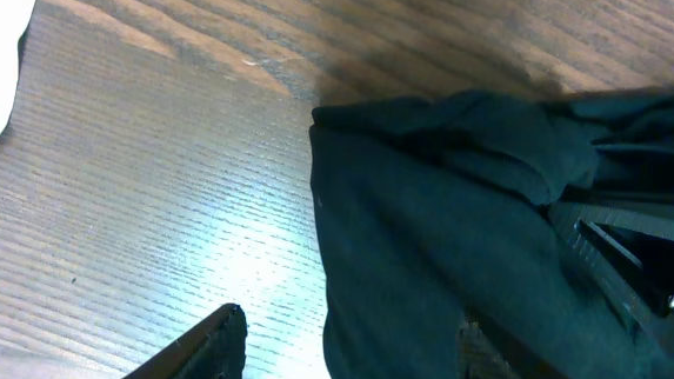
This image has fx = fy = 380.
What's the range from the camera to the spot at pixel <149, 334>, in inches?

8.6 inches.

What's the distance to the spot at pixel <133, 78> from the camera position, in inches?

7.6 inches.

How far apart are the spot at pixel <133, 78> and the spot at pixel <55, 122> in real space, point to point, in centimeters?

4.7 centimeters.

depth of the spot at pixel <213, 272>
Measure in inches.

8.3 inches.

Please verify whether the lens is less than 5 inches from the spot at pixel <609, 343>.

No.

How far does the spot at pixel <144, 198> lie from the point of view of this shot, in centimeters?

20.4 centimeters.

